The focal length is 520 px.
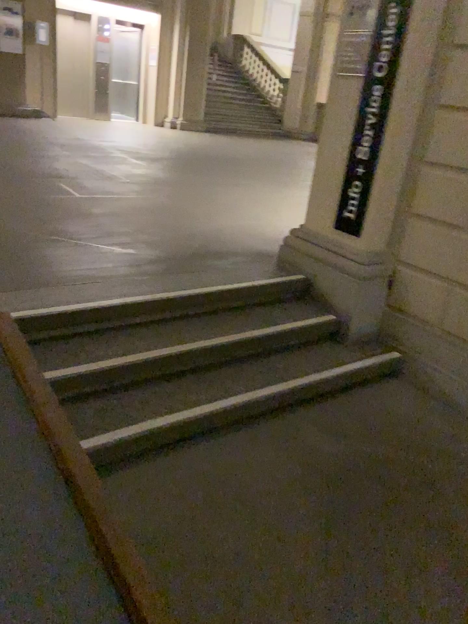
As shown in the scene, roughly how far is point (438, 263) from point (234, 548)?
1.83 metres

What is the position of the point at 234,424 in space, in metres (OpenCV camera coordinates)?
(0.00, 0.55, 2.41)

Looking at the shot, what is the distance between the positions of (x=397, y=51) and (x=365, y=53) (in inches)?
8.8

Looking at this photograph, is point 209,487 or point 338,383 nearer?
point 209,487

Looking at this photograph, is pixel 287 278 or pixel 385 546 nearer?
pixel 385 546

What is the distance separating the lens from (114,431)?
6.68 feet

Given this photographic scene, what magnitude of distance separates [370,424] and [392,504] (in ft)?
1.80

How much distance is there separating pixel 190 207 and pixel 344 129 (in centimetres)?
195

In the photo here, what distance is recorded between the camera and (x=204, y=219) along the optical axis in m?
4.30

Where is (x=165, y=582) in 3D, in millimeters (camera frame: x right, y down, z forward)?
(-210, 863, 1610)

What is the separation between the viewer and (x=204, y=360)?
260 centimetres

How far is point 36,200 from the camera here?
169 inches

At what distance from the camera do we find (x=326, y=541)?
1.84 meters

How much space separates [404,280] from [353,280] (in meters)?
0.30

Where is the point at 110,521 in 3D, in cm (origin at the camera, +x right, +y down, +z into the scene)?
(-33, 57, 137)

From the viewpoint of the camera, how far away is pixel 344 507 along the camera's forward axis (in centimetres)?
201

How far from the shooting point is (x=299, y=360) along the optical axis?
2795 mm

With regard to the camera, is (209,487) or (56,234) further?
(56,234)

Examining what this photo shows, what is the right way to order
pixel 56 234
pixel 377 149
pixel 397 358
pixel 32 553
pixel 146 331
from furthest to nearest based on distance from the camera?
pixel 56 234 > pixel 397 358 > pixel 377 149 > pixel 146 331 > pixel 32 553

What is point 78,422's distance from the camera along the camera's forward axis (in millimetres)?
2064

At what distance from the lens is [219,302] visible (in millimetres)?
2938

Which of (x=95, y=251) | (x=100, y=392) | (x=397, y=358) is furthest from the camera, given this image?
(x=95, y=251)

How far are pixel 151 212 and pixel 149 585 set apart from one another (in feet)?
10.6
